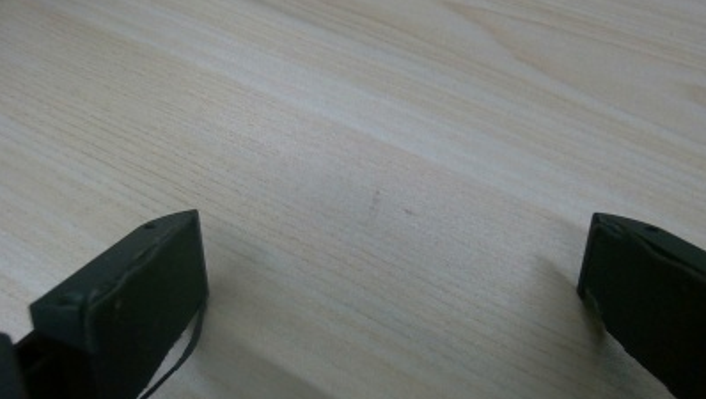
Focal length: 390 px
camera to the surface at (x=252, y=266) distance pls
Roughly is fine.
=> About 102 mm from the camera.
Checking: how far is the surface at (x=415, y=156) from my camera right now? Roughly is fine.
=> I'd say 116 mm.
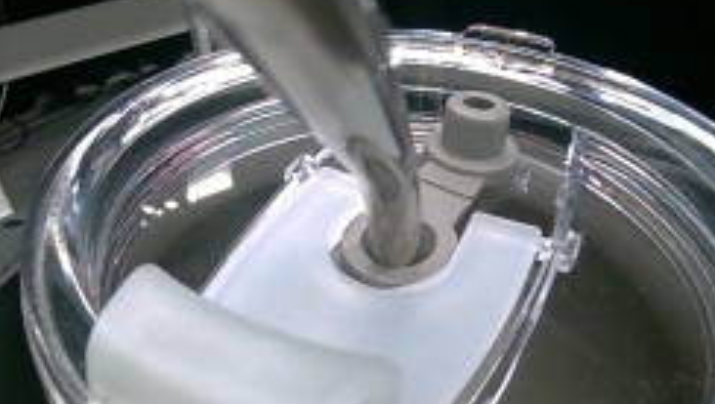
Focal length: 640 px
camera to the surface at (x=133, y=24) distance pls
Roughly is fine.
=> About 1897 mm from the camera.
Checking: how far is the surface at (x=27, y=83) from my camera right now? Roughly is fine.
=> I'd say 1963 mm.
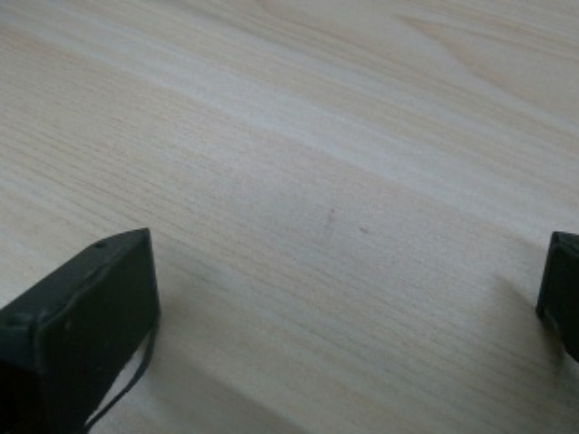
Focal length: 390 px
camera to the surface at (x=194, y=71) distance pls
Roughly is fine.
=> About 137 mm from the camera.
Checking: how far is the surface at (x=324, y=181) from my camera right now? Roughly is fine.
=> I'd say 115 mm.
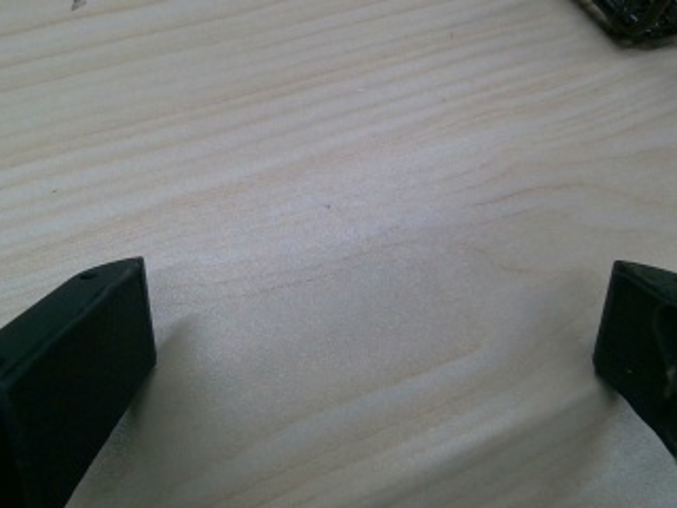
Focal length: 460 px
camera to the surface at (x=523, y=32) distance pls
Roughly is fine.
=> About 142 mm from the camera.
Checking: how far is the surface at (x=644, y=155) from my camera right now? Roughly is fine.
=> I'd say 122 mm.
